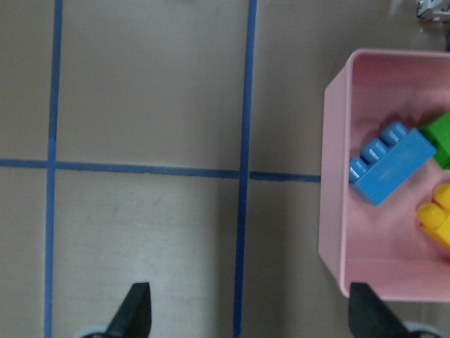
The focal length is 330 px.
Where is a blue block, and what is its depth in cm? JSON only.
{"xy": [389, 160], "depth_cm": 37.4}
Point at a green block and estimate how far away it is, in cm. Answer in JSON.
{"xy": [434, 130], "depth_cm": 37.5}
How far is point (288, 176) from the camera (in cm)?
41.3
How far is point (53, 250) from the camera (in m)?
0.413
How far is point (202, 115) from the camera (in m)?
0.410
